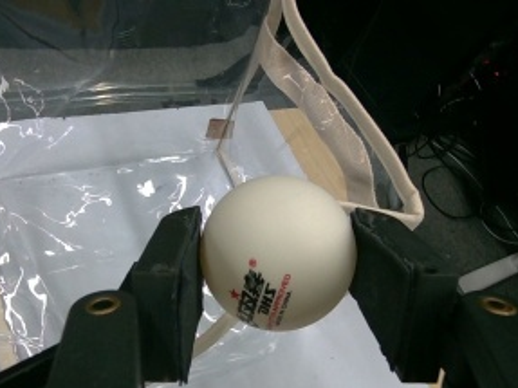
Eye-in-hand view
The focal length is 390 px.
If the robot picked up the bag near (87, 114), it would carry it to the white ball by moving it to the right in the frame.
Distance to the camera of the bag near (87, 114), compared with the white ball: farther.
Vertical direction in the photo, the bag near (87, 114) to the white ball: down.
